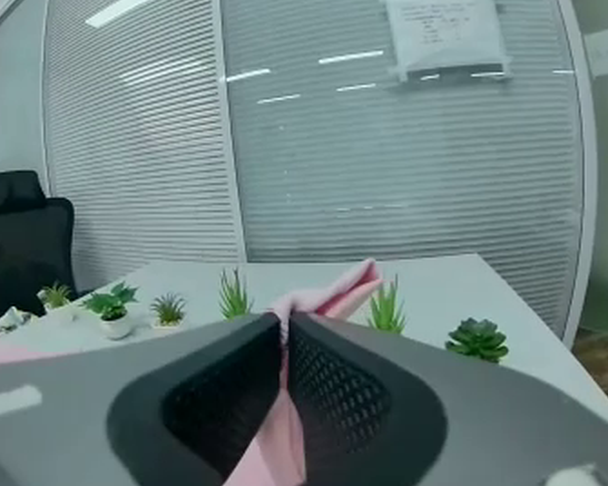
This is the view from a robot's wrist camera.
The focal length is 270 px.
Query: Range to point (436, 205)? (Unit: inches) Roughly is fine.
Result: 29 in
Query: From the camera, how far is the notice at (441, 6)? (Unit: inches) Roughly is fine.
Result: 21 in
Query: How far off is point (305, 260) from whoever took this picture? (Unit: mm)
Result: 874 mm
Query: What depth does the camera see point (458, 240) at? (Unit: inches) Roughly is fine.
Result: 30 in
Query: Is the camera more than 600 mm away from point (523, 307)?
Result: no
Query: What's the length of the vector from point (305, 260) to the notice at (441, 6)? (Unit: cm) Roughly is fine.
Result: 86 cm
